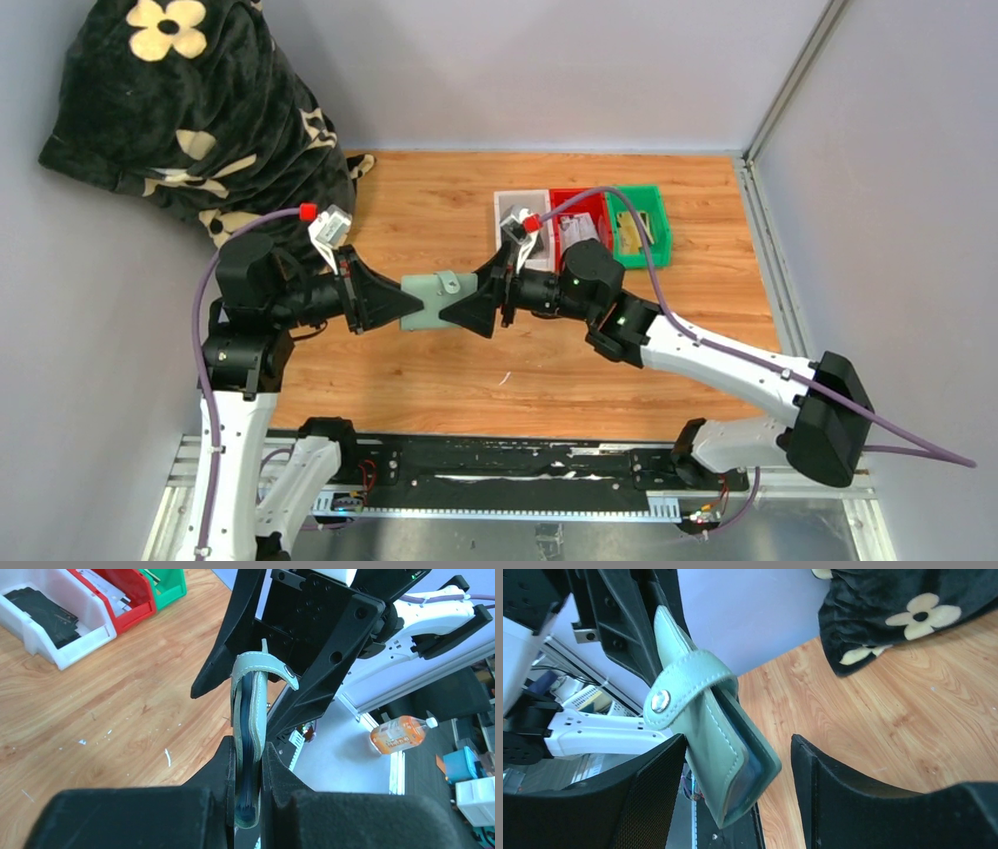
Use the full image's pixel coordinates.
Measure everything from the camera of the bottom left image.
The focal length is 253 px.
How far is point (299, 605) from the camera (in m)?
0.200
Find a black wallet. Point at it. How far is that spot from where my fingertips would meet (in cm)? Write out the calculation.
Where the fingertips would meet: at (251, 742), depth ~ 14.9 cm
Black wallet: at (40, 608), depth ~ 41.6 cm
Forward = object depth - fingertip depth = 41.6 - 14.9 = 26.7 cm
Right of the fingertips ~ -35.2 cm
Down from the fingertips ~ -19.0 cm
Straight-line distance = sqrt(forward**2 + right**2 + down**2) = sqrt(26.7**2 + (-35.2)**2 + (-19.0)**2) = 48.1 cm
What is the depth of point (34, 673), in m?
0.391
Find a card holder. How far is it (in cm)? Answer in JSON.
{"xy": [249, 709], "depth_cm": 12.8}
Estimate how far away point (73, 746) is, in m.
0.381
